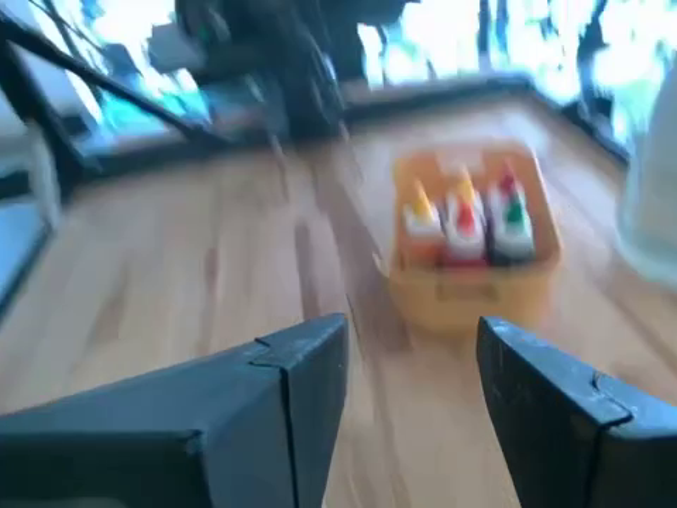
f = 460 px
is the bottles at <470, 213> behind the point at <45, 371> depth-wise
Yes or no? no
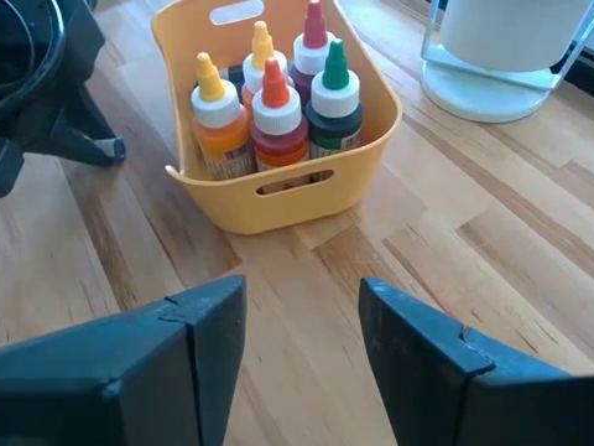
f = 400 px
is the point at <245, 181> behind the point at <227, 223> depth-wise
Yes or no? no
